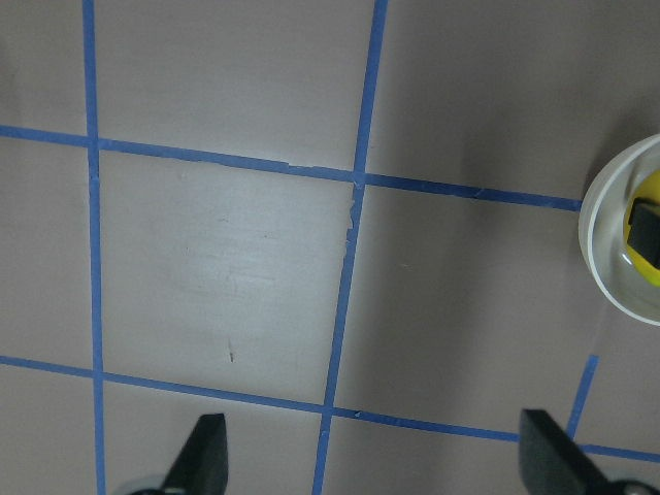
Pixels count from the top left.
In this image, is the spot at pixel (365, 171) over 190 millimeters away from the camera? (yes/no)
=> yes
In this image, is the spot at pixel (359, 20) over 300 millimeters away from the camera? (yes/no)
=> yes
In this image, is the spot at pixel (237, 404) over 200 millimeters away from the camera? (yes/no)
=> yes
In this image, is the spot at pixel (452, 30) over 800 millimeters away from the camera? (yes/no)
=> no
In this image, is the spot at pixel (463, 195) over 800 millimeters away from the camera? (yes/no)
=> no
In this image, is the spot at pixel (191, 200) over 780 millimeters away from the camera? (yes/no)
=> no
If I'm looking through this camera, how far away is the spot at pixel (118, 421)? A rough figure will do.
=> It's 514 millimeters away.
